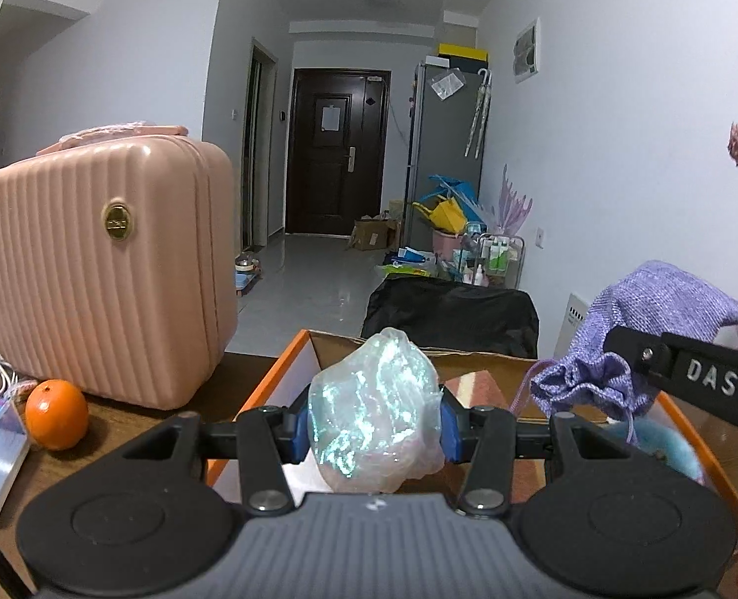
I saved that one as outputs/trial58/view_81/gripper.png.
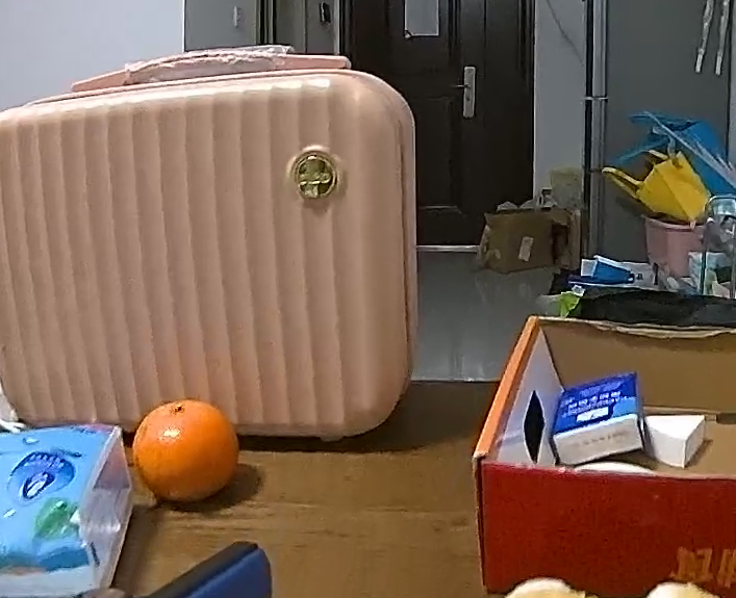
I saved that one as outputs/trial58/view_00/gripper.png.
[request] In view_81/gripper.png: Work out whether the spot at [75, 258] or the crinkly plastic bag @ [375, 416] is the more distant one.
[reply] spot at [75, 258]
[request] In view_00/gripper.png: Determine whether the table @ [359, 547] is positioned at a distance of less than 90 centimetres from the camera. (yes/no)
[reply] Yes.
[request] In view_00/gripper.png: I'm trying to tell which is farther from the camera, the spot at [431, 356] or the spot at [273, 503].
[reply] spot at [431, 356]
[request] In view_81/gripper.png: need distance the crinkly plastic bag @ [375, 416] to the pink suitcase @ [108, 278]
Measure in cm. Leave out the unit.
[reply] 23.6
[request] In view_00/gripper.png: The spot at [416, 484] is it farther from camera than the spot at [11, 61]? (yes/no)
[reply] No.
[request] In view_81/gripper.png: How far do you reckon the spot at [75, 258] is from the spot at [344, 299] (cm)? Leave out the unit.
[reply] 252.1
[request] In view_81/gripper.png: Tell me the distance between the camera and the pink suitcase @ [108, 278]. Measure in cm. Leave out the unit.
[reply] 23.2
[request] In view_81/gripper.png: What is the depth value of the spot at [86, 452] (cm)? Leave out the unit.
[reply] 22.4
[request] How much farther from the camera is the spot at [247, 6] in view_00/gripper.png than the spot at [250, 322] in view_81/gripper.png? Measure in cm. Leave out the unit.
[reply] 94.1
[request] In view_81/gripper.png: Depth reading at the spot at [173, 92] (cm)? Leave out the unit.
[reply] 200.8
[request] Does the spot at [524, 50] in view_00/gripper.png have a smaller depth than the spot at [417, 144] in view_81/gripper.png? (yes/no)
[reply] No.
